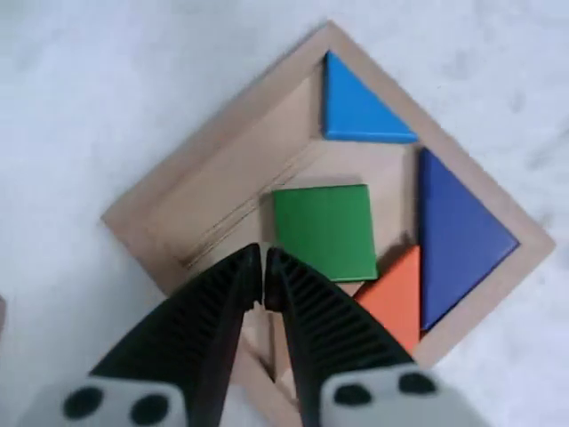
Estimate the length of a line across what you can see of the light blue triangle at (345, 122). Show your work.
Physical size ≈ 2.7 cm
Edge pixels: (329, 140), (374, 94)
Size in pixels = sqrt((374 - 329)^2 + (140 - 94)^2) = 64 px
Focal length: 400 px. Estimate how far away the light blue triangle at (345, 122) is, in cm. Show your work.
Depth = focal length * physical size / size in pixels = 400 * 2.7 / 64 = 16.9 cm
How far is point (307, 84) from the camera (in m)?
0.174
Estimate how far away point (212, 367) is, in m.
0.090
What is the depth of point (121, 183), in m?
0.171
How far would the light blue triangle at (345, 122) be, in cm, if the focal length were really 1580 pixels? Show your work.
Depth = focal length * physical size / size in pixels = 1580 * 2.7 / 64 = 66.7 cm
